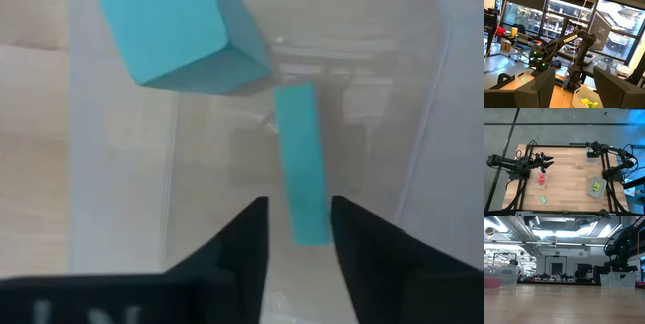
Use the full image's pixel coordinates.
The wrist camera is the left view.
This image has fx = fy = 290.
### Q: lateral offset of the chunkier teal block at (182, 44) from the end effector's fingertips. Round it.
The horizontal offset in the image from the tool tip to the chunkier teal block at (182, 44) is 0.03m to the left.

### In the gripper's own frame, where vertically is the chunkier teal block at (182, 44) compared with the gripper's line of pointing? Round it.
According to the wrist camera, the chunkier teal block at (182, 44) sits relative to the claw's center line at 0.06m up.

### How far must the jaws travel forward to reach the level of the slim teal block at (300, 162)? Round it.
The forward offset of the slim teal block at (300, 162) from the gripper's fingertips along the approach axis is 0.01m.

